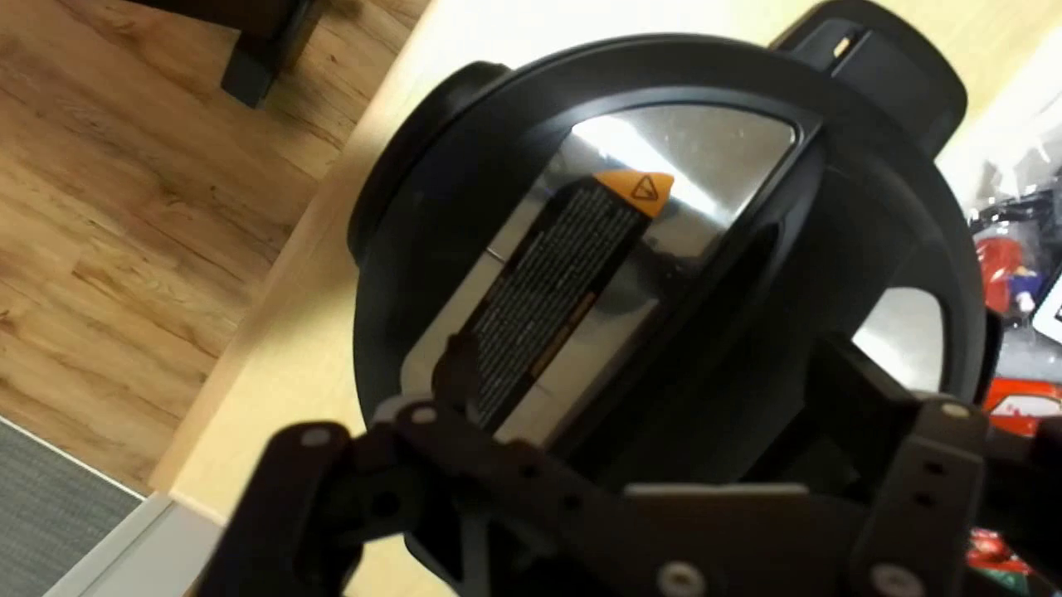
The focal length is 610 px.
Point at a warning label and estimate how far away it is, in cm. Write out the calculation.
Position in the image: (584, 233)
Edges: (512, 255), (589, 310)
Size in the image = √((589 − 512)² + (310 − 255)²) = 95 px
Actual size ≈ 3.5 cm
Depth = focal length × actual size / size in the image = 610 × 3.5 / 95 = 22.5 cm
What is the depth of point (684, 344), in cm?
21.5
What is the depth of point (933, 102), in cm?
23.5
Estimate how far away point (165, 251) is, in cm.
135.0
